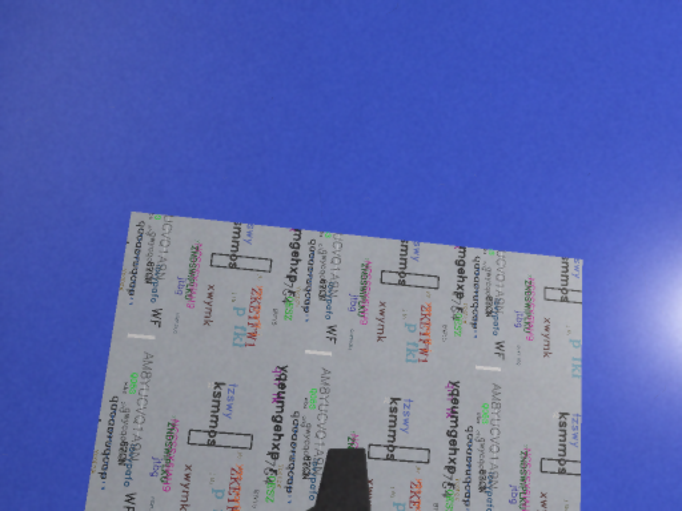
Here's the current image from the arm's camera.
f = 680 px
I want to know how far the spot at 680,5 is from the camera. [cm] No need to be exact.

About 50 centimetres.

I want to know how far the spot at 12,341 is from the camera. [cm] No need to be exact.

About 41 centimetres.

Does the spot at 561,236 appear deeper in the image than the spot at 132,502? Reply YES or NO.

YES.

